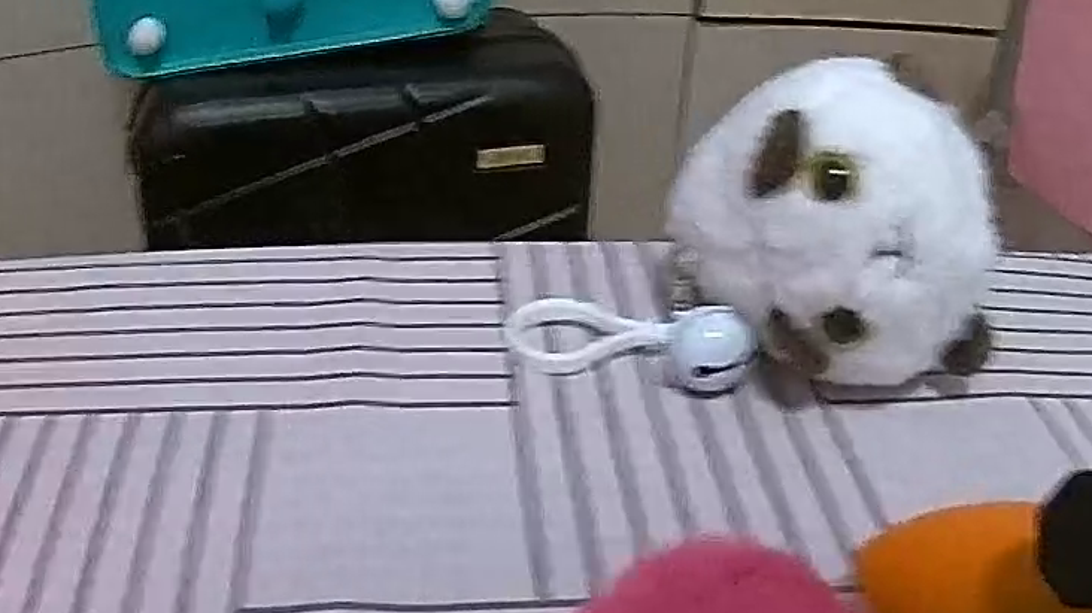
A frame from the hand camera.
Which is the more distant of the white plush toy at pixel (831, 205) and the orange ball at pixel (964, 609)? Tell me briefly.
Probably the white plush toy.
I need the width of the white plush toy at pixel (831, 205). Tell me briefly.
Just about 7.3cm.
